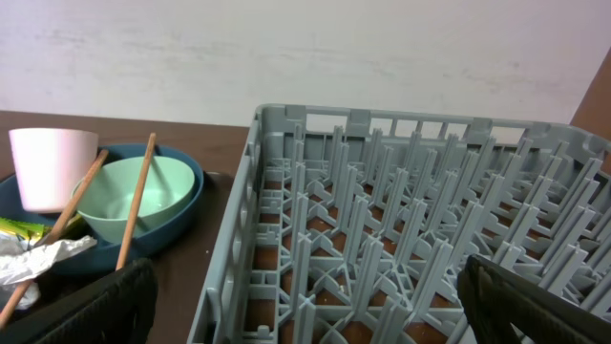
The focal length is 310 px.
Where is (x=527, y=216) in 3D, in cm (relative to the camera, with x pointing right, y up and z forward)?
(21.4, -4.4, 29.2)

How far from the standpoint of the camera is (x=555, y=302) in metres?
0.065

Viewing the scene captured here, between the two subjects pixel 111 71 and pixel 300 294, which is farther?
pixel 111 71

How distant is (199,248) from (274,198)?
11.4 cm

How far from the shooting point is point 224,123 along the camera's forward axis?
61.1 centimetres

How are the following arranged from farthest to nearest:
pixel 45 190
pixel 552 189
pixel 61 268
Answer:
pixel 552 189 → pixel 45 190 → pixel 61 268

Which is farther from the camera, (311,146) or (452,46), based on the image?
(452,46)

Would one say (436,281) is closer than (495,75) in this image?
Yes

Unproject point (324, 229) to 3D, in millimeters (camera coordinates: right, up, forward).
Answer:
(25, -69, 364)

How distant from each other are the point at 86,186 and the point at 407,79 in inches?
20.63

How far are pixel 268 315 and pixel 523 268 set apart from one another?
264 mm

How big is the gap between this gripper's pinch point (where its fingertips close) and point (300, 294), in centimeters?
16.5

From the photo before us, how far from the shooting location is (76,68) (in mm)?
554

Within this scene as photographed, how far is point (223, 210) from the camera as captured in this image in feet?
1.264

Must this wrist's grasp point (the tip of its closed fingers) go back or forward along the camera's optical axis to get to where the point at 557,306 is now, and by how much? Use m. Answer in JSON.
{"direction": "back", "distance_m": 0.031}

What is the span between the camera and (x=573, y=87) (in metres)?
0.586

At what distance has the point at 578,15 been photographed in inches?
20.73

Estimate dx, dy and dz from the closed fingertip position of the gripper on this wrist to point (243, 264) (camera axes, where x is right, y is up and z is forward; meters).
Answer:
(-0.047, -0.041, 0.156)

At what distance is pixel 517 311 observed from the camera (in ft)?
0.233

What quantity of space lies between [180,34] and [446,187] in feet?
1.591

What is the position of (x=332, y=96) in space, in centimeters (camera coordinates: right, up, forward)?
(5.7, 14.0, 58.8)

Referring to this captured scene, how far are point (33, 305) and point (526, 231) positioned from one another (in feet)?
1.476

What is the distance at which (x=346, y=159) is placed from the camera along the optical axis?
14.82 inches

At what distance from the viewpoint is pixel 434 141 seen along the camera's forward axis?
446 millimetres

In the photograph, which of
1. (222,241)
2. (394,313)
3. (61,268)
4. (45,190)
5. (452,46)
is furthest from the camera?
(452,46)

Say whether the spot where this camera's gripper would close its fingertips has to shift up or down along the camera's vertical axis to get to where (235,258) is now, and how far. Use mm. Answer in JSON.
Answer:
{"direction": "down", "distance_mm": 28}

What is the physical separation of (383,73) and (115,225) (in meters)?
0.487
